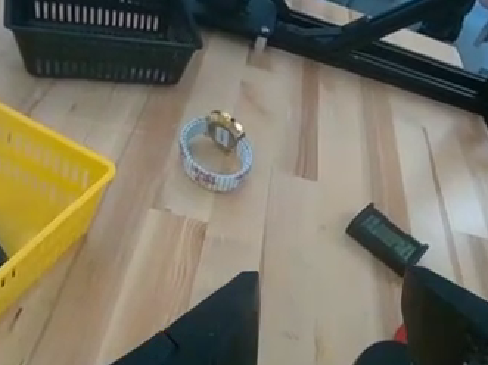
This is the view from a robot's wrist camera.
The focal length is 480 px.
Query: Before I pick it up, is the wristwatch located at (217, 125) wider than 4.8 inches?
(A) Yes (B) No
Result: B
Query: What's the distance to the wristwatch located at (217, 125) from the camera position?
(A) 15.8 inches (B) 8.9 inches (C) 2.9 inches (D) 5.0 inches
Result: A
